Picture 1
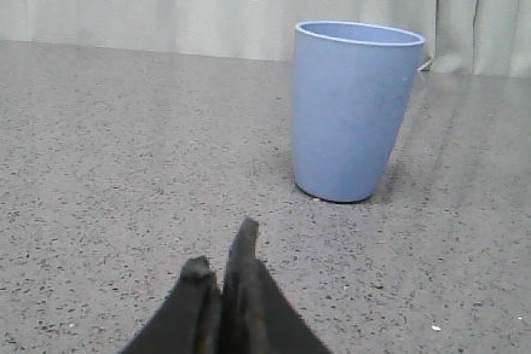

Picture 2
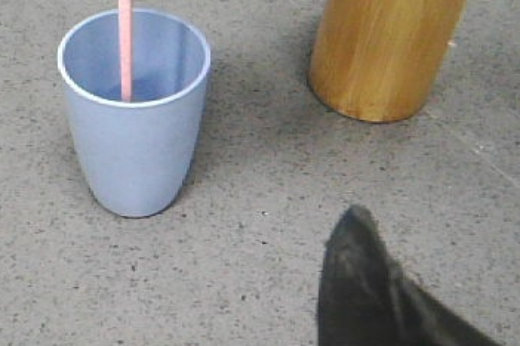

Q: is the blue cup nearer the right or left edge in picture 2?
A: left
